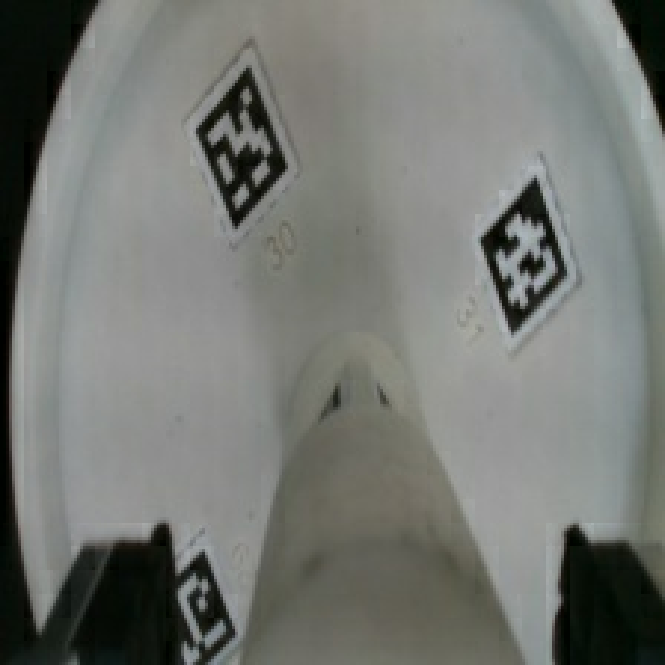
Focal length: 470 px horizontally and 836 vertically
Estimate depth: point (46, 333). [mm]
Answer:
Around 140 millimeters.
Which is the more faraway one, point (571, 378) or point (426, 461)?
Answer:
Point (571, 378) is further.
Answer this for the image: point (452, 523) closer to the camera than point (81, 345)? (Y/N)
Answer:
Y
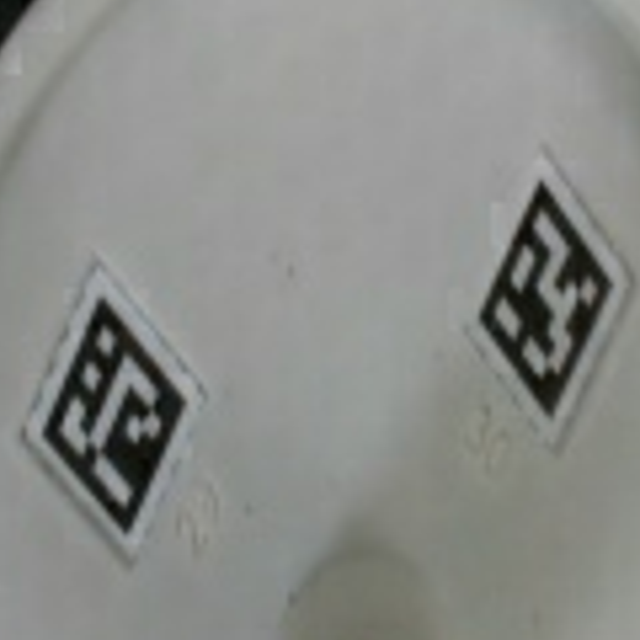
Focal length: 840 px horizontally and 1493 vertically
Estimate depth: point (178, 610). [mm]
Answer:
Around 177 millimeters.
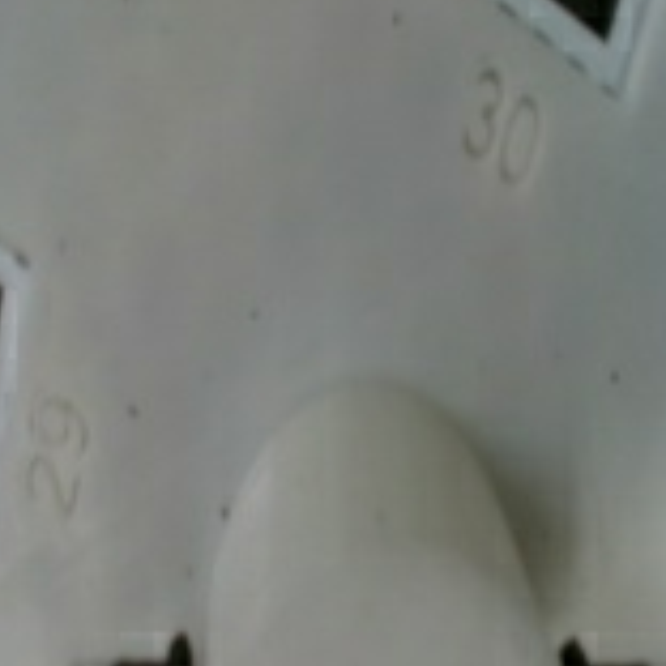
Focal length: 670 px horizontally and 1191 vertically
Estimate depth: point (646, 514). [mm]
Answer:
Around 96 millimeters.
